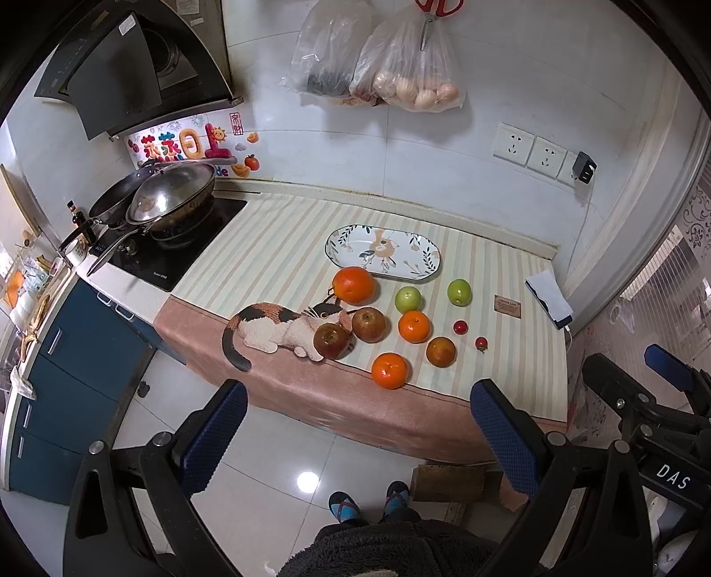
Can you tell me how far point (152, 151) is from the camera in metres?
0.795

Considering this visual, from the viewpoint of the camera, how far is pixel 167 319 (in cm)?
55.0

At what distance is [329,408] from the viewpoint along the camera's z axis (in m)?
0.466

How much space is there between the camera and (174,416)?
1097 mm

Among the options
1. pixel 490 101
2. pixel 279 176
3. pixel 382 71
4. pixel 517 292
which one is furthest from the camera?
pixel 279 176

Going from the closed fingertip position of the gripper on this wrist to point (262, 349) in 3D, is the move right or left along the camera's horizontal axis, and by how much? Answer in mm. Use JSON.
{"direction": "left", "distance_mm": 190}

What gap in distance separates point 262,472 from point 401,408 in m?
0.932

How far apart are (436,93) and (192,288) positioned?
0.716 meters

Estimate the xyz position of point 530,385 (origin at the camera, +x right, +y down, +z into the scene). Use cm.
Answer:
(35.7, 17.4, 46.3)

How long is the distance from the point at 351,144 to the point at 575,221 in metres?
0.653

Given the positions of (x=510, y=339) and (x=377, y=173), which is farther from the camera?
(x=377, y=173)

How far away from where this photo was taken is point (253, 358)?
50.4cm

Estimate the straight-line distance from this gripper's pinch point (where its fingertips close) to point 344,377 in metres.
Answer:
0.369

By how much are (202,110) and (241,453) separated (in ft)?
4.383

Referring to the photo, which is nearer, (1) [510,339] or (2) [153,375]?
(1) [510,339]

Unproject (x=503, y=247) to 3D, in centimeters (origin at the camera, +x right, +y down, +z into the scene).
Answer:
(41.9, -15.6, 69.6)

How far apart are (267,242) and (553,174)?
2.519 feet

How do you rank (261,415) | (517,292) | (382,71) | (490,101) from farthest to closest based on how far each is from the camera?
(261,415)
(517,292)
(490,101)
(382,71)

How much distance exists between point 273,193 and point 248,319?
1.615 ft

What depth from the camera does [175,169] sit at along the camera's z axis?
0.615m

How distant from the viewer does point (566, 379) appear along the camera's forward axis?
18.19 inches

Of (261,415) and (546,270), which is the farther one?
(261,415)

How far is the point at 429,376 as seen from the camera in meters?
0.485

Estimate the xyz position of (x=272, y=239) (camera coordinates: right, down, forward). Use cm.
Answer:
(-23.2, -16.8, 70.3)

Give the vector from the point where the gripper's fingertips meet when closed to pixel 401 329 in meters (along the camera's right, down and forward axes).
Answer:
(0.083, 0.020, 0.379)

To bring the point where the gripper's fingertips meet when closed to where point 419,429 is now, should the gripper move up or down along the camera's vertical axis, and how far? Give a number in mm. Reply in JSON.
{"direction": "down", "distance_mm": 190}

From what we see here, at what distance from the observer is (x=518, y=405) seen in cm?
44.1
